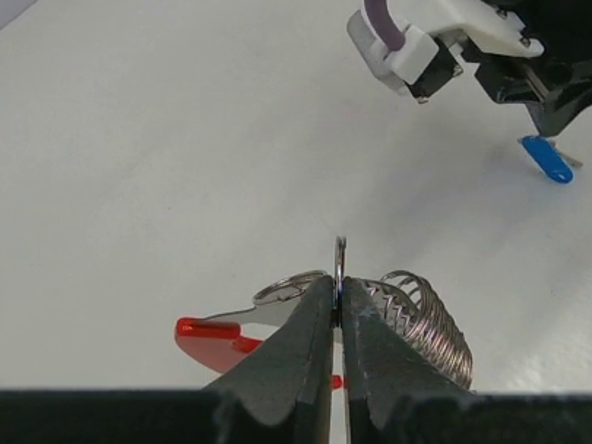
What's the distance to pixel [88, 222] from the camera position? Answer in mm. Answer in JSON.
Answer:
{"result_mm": 472}
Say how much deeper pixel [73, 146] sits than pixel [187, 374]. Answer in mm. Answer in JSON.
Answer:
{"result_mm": 119}
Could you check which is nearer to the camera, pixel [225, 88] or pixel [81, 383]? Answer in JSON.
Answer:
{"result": "pixel [81, 383]"}
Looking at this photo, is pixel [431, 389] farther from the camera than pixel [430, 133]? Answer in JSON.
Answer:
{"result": false}
